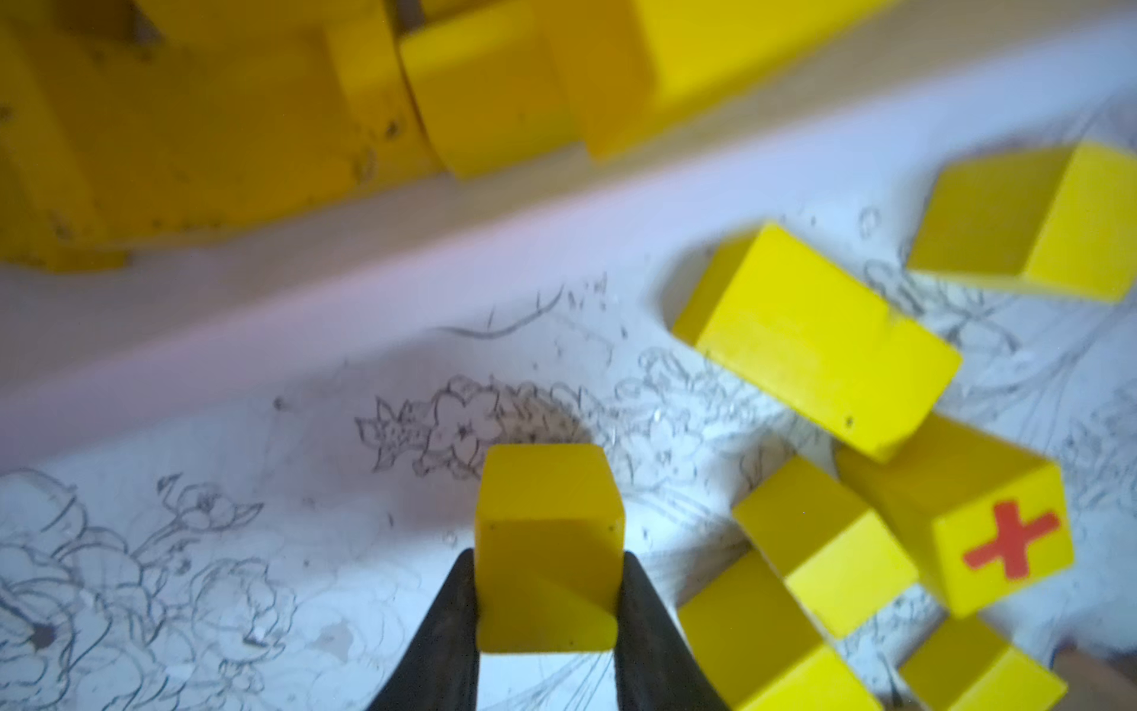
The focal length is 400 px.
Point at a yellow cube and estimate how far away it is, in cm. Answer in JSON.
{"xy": [551, 507], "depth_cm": 7.9}
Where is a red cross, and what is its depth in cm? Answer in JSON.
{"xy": [1008, 546], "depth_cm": 8.8}
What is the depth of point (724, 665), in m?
0.100
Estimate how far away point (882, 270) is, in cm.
10.3
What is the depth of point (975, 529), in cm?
8.6
